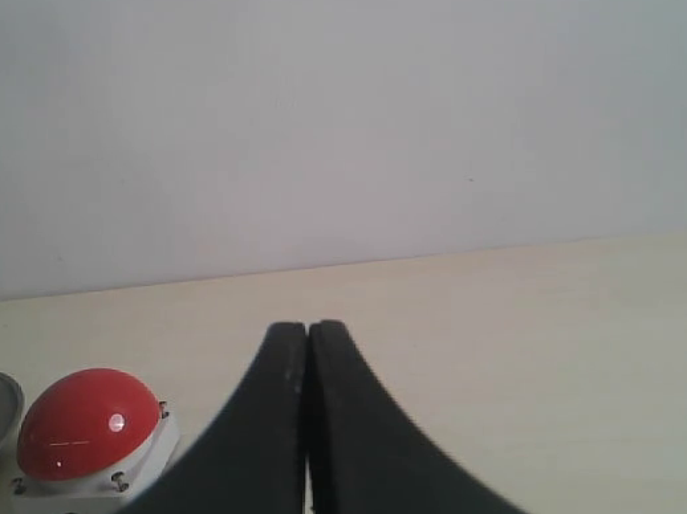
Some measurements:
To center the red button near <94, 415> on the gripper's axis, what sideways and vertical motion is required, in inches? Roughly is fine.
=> Left 5 in, then down 8 in
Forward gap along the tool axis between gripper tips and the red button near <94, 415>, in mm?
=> Around 238 mm
